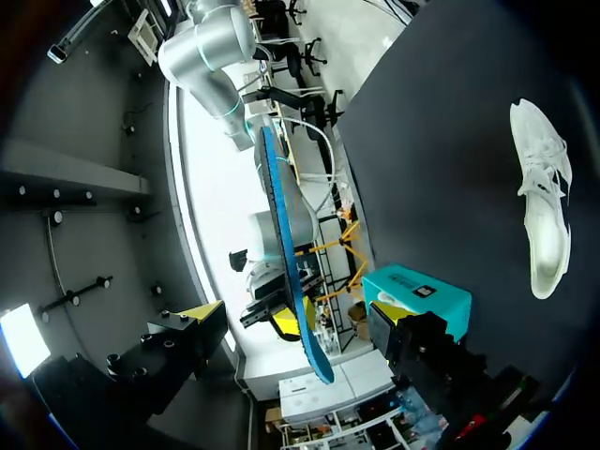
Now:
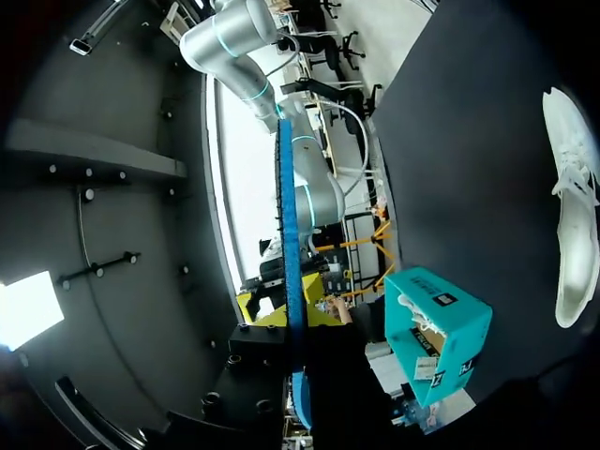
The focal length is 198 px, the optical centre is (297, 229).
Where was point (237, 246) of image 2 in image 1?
[206, 260]
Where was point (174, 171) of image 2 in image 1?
[139, 188]
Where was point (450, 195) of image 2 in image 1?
[419, 196]
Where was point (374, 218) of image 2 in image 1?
[340, 221]
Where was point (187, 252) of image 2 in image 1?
[156, 271]
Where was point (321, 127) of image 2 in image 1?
[282, 135]
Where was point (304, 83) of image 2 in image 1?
[266, 92]
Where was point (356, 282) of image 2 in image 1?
[329, 285]
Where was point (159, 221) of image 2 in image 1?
[128, 241]
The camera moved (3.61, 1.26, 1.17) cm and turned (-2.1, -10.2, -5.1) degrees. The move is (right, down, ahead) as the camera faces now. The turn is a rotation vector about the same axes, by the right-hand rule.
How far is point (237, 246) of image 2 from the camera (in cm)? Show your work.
Same point in image 1: (206, 260)
Lens distortion: too large to triangulate
Depth by eye ≈ 337.4 cm
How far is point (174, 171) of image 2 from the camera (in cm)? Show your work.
Same point in image 1: (139, 188)
Lens distortion: too large to triangulate
Depth by eye ≈ 247.9 cm
